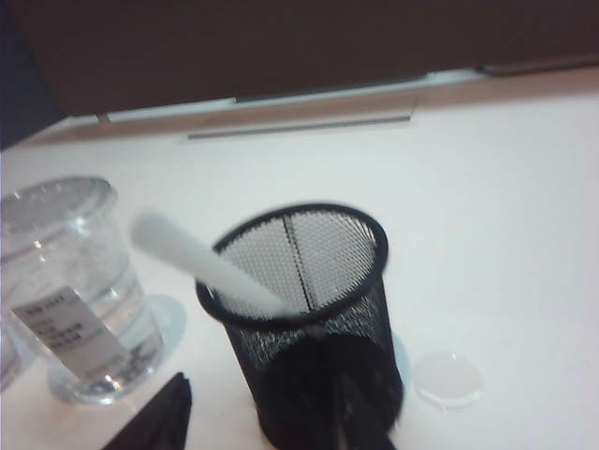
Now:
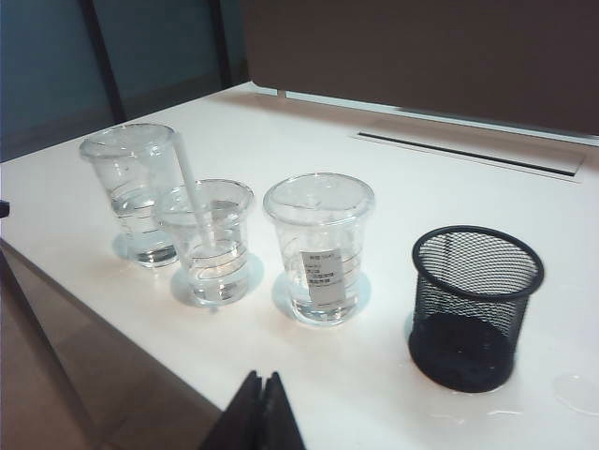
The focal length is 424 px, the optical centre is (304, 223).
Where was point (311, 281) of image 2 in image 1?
[53, 346]
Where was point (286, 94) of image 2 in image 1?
[109, 117]
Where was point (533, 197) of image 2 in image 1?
[372, 152]
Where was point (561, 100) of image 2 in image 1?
[380, 47]
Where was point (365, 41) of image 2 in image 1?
[168, 36]
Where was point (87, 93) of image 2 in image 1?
out of view
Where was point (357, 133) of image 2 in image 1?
[188, 137]
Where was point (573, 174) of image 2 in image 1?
[409, 118]
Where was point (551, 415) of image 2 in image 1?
[418, 424]
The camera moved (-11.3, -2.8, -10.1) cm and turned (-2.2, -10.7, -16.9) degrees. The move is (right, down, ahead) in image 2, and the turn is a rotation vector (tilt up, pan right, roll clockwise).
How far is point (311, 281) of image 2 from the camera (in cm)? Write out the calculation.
Same point in image 1: (53, 346)
Lens distortion: small
With the camera's turn undone = (53, 346) rotated by (2.2, 10.7, 16.9) degrees = (131, 259)
Parallax in x = 131 - 311 = -180 px
Pixels from centre = 131 - 304 = -173 px
Depth = (focal length * move right - pixels from centre * move ahead) / parallax = (424 * (-11.3) - (-173) * (-10.1)) / (-180) = (-4791.2 - 1747.3) / (-180) = -6538.5 / (-180) = 36.3 cm
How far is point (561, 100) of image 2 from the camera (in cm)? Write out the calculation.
Same point in image 1: (380, 47)
Lens distortion: small
With the camera's turn undone = (380, 47) rotated by (2.2, 10.7, 16.9) degrees = (522, 60)
Parallax in y = 60 - 100 = -40 px
Pixels from centre = 60 - 223 = -163 px
Depth = (focal length * move down - pixels from centre * move ahead) / parallax = (424 * (-2.8) - (-163) * (-10.1)) / (-40) = (-1187.2 - 1646.3) / (-40) = -2833.5 / (-40) = 70.8 cm
